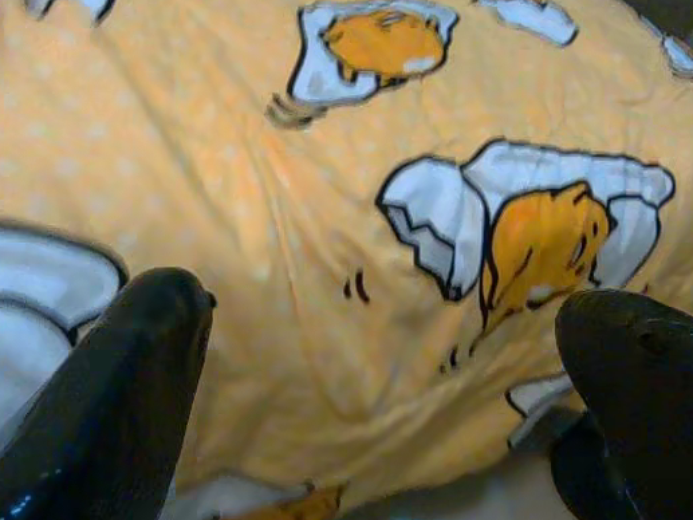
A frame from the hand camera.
How much farther than the surface at (354,444) is the surface at (685,55) from the camera?
0.257m farther.
How much farther than the surface at (113,157) is the surface at (535,107) from the camera?
0.192m farther.
How much farther than the surface at (32,283) is the surface at (476,190) from the camera?
0.154m farther.
distance the surface at (653,390) and the surface at (32,283)
About 0.290m.
Depth estimate for the surface at (653,390), please.
Roughly 0.076m from the viewpoint.
